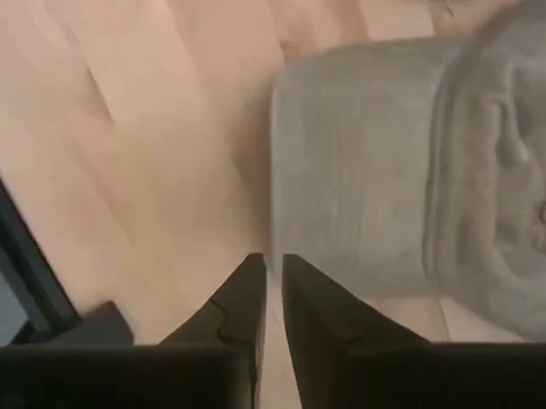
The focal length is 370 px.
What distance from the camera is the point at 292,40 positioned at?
0.194 metres

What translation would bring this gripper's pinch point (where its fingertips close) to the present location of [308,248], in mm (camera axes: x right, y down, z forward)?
(17, 4, 88)

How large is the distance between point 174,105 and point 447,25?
0.167 metres

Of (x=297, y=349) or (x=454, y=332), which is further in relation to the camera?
(x=454, y=332)

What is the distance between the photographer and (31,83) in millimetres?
157

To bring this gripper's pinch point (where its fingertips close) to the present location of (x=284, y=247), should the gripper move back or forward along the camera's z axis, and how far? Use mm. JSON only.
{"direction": "forward", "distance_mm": 86}

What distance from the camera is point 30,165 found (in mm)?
161

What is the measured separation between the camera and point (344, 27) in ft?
0.665

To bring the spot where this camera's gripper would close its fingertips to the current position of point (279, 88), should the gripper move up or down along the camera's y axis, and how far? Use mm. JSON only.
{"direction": "up", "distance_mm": 78}

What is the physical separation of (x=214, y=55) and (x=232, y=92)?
0.020m

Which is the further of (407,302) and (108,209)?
(407,302)

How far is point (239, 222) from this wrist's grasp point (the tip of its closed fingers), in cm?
9.1

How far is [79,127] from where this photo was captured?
0.166 metres

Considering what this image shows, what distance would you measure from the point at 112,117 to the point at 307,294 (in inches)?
5.37

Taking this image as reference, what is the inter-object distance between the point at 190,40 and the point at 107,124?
0.058 m

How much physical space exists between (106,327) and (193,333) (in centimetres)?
14.0

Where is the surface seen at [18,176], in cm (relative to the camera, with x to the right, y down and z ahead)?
(-11.8, -1.3, 16.0)

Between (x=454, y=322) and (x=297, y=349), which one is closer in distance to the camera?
(x=297, y=349)

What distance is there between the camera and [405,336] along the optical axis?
64 mm

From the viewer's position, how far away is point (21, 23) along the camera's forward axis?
153 mm

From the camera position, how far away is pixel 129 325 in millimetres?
185

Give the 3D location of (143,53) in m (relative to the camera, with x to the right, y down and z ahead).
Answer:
(-0.062, -0.072, 0.171)

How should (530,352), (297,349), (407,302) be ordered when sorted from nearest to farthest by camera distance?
(530,352) < (297,349) < (407,302)

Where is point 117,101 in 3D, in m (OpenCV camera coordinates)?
(-0.075, -0.049, 0.170)

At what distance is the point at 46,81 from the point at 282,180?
0.395ft

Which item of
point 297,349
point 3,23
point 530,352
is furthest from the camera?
point 3,23

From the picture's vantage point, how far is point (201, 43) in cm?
17.9
